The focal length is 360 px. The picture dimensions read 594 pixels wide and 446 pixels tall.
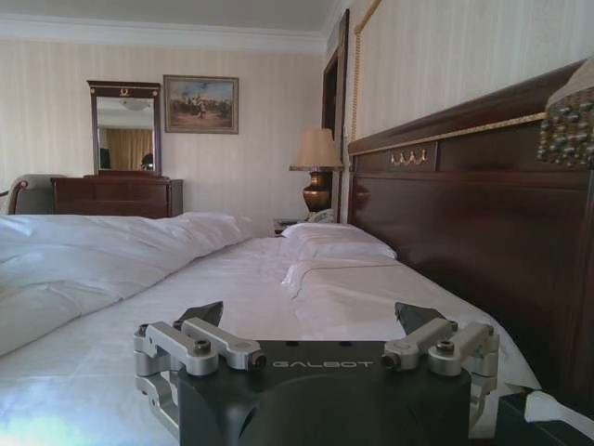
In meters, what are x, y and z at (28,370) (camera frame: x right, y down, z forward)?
(-0.531, 0.289, 0.721)

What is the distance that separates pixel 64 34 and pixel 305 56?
2.540m

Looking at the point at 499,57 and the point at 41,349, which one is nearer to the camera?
the point at 41,349

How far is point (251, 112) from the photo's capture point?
13.176ft

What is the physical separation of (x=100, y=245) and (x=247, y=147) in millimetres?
3148

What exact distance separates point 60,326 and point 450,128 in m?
1.224

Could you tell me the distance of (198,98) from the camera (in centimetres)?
394.1

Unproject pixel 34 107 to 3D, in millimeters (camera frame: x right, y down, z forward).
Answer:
(-2759, -1264, 3839)

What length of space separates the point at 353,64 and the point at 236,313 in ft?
7.195

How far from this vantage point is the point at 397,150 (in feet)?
5.182

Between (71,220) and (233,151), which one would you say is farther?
(233,151)

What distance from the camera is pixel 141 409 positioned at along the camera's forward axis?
62.5 cm

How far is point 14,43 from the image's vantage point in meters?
3.740

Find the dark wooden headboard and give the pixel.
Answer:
(464, 223)

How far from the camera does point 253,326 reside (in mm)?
974

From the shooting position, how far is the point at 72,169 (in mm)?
3958

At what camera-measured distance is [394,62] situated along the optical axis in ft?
5.819
